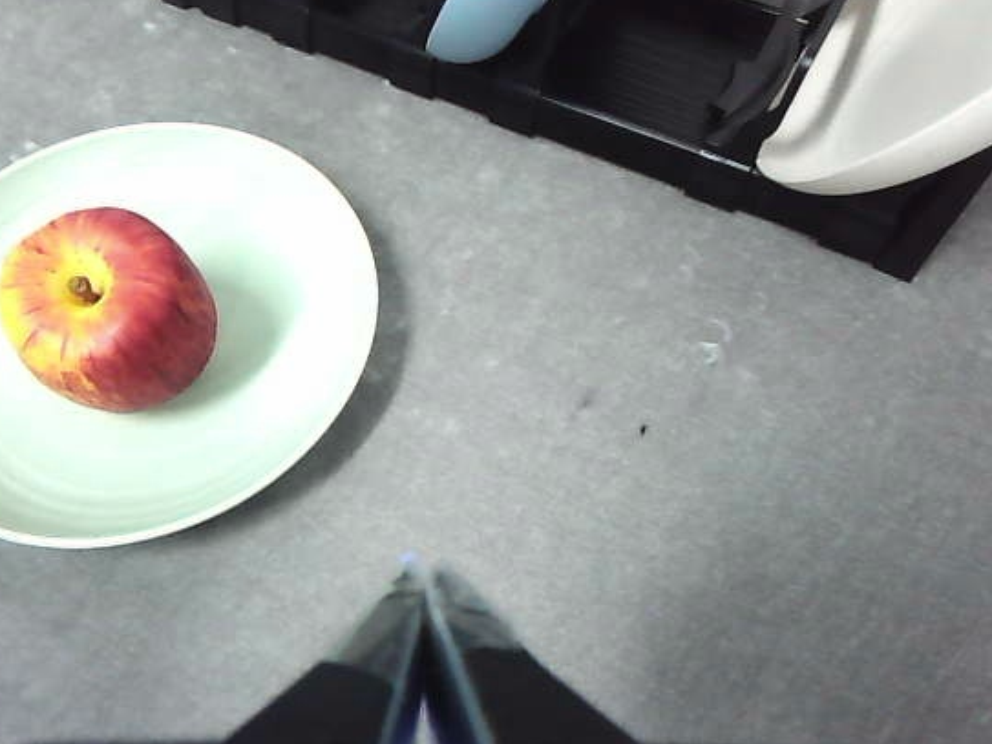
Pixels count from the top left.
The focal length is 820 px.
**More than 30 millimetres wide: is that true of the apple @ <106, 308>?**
Yes.

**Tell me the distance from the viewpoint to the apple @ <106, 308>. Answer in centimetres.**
27.5

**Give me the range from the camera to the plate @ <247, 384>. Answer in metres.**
0.333

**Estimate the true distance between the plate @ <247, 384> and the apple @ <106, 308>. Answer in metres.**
0.070

